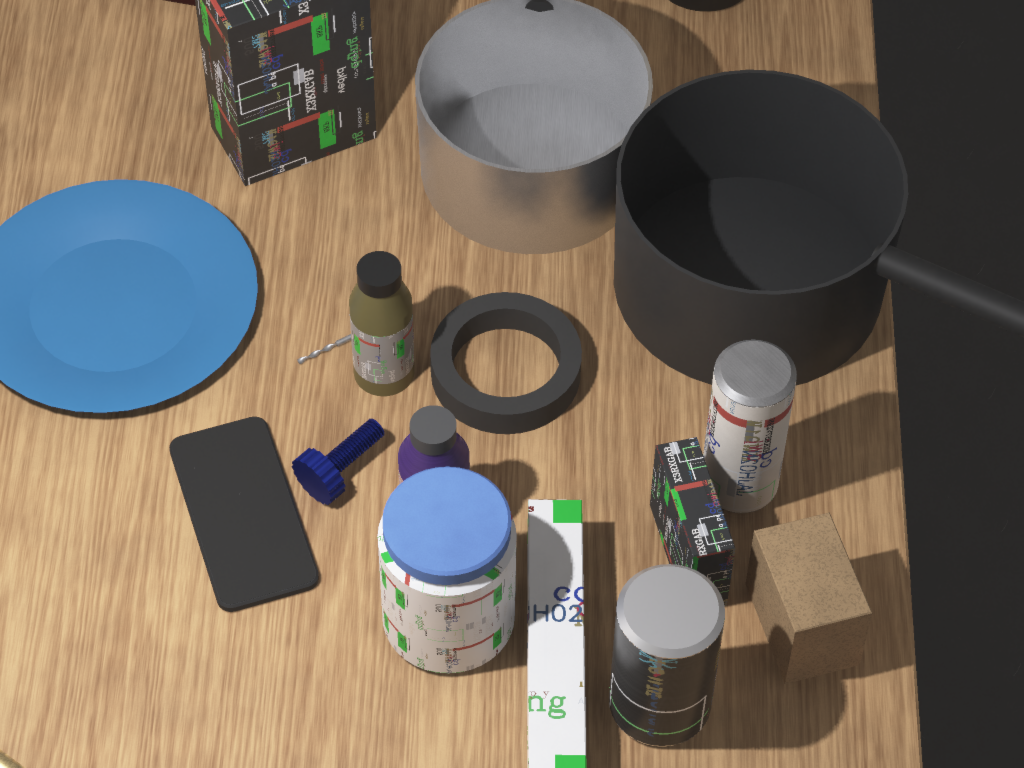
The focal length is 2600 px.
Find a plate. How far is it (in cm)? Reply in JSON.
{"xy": [120, 295], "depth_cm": 185.9}
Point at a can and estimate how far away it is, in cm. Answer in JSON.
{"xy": [665, 654], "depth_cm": 156.2}
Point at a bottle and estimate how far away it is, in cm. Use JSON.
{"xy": [381, 326], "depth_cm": 174.8}
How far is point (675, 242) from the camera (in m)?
1.892
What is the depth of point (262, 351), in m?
1.836
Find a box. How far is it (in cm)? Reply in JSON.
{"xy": [691, 513], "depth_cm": 167.4}
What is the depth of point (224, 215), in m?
1.884
